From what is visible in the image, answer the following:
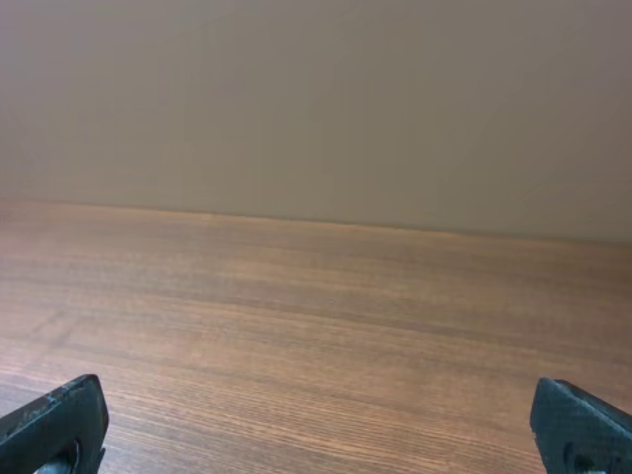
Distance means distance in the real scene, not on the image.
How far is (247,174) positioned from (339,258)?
0.659 feet

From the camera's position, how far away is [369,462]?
0.964 feet

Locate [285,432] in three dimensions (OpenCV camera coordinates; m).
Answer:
(-0.021, 0.140, 0.320)

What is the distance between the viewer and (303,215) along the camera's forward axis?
65.8 cm

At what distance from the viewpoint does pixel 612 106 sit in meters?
0.480

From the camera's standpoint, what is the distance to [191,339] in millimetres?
423

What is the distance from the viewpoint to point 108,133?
0.690 meters

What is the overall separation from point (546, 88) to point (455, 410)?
373 mm

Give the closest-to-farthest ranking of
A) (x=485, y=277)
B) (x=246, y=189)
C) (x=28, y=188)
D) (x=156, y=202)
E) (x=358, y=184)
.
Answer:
(x=485, y=277), (x=358, y=184), (x=246, y=189), (x=156, y=202), (x=28, y=188)

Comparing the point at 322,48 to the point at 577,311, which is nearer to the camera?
the point at 577,311

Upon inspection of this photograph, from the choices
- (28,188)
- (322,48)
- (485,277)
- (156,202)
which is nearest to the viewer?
(485,277)

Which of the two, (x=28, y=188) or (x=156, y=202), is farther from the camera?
(x=28, y=188)

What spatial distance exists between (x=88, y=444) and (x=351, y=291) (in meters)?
0.407

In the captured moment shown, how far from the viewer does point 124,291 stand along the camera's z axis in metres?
0.507

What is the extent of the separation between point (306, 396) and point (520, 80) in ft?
1.355

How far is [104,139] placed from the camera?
69.6cm

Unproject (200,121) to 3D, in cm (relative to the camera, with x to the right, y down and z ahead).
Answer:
(-16.2, -16.4, 63.4)

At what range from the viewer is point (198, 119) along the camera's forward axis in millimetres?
635

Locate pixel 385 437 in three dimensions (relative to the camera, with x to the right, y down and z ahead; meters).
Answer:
(0.050, 0.141, 0.311)

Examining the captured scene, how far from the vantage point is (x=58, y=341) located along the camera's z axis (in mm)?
429

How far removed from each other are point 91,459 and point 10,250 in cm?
64.9

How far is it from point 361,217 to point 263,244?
0.470 ft
